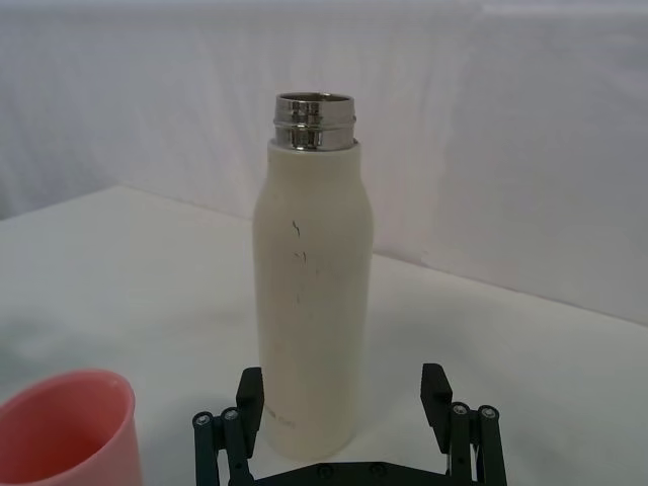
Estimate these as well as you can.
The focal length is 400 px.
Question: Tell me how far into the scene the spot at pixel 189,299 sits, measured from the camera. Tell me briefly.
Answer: Somewhere near 43.4 cm.

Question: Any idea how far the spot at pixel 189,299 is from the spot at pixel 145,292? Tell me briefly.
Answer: 5.5 cm

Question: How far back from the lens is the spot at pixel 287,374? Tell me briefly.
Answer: The depth is 23.5 cm.

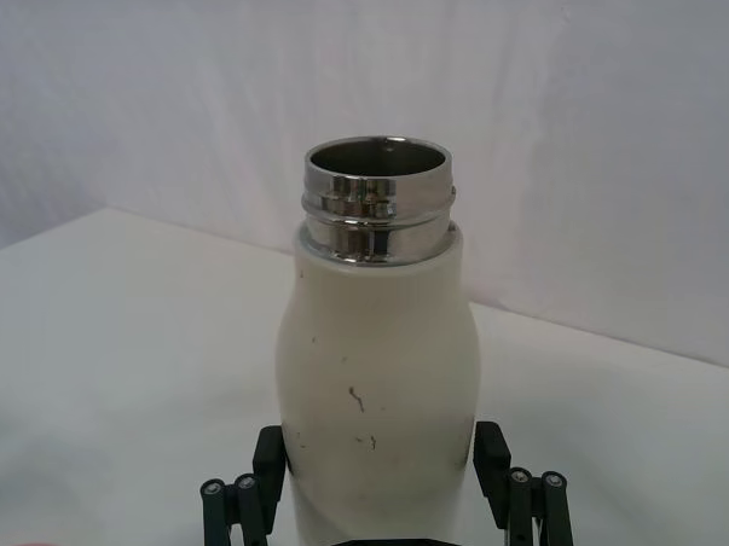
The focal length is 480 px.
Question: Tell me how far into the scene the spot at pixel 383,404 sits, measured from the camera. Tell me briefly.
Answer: Somewhere near 12.9 cm.

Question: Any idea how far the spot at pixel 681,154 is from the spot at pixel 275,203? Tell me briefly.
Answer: 37.5 cm

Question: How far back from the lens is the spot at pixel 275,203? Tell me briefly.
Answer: The depth is 52.8 cm.

